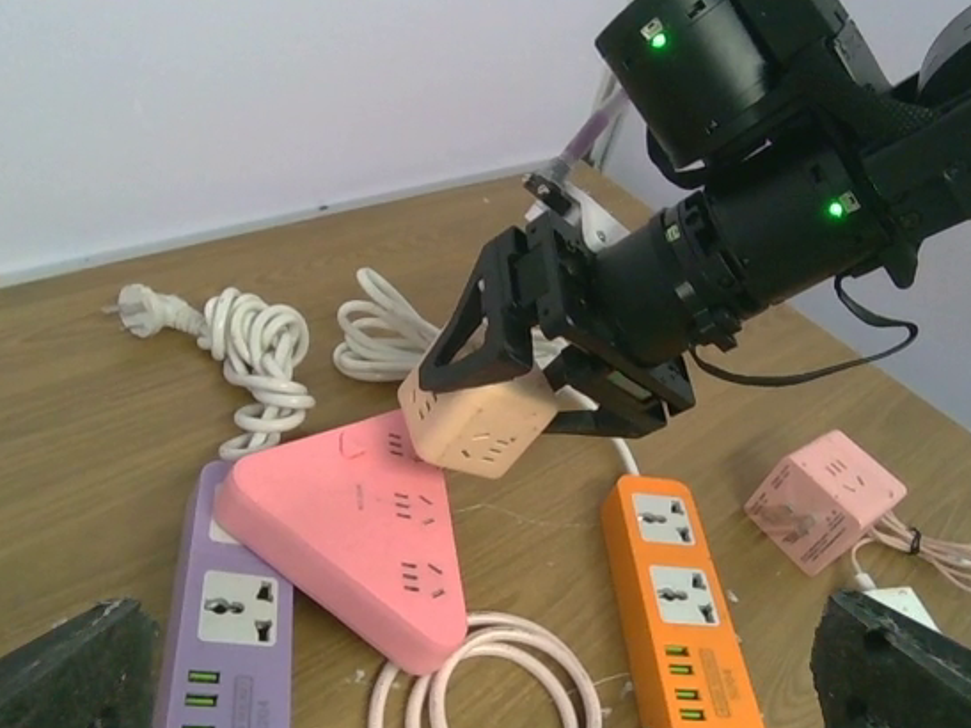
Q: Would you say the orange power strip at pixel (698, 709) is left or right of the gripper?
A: right
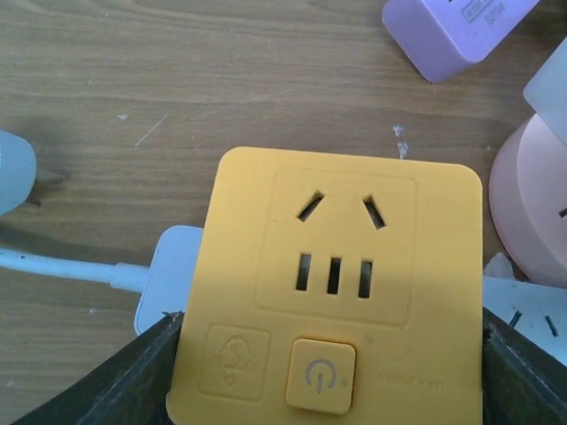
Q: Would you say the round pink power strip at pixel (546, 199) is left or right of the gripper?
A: right
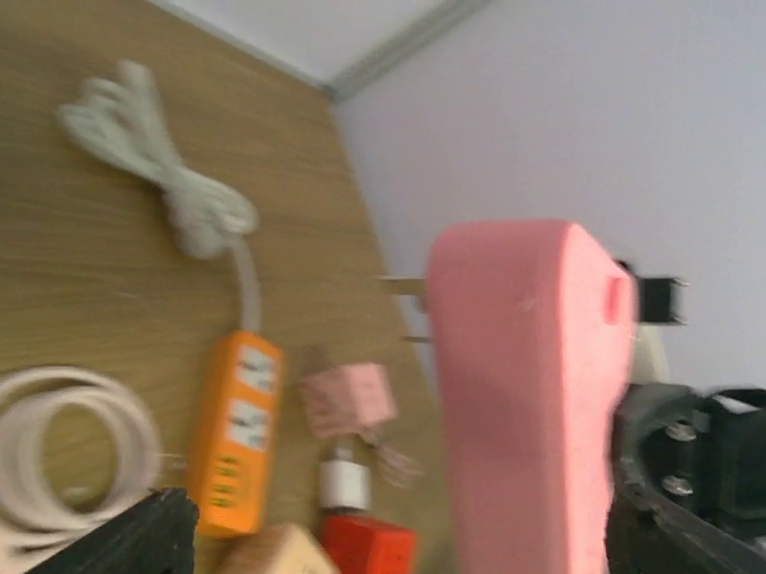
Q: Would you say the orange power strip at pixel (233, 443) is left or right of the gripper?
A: left
